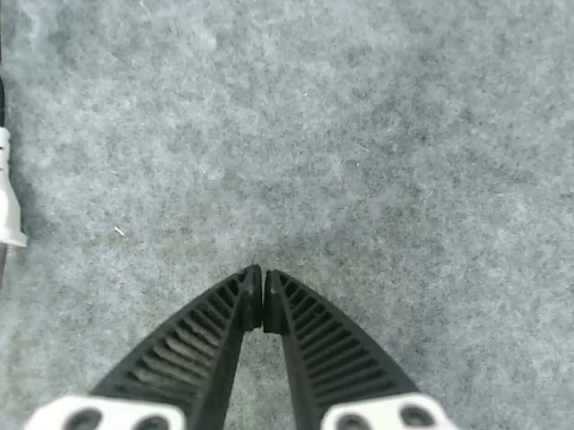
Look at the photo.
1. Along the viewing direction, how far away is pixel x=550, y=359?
around 14.6 cm
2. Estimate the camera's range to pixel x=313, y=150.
around 14.5 cm
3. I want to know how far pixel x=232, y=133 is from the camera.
around 14.3 cm
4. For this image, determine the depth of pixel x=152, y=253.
around 13.7 cm
